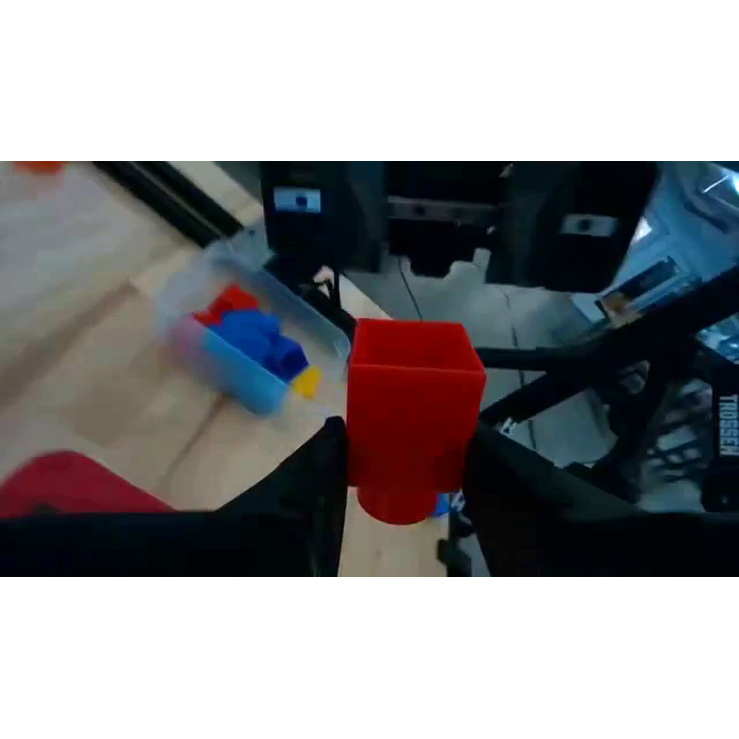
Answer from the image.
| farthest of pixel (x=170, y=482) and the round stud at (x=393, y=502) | pixel (x=170, y=482) |
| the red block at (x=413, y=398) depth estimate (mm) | 87 |
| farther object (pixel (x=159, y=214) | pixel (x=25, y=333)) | pixel (x=159, y=214) |
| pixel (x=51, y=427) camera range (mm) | 269 |
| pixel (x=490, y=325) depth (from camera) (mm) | 3489 |
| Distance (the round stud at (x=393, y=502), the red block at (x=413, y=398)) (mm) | 36 |
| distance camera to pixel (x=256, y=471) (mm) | 360 |
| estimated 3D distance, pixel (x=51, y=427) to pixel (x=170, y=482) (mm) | 92 |
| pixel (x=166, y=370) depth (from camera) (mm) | 351 |
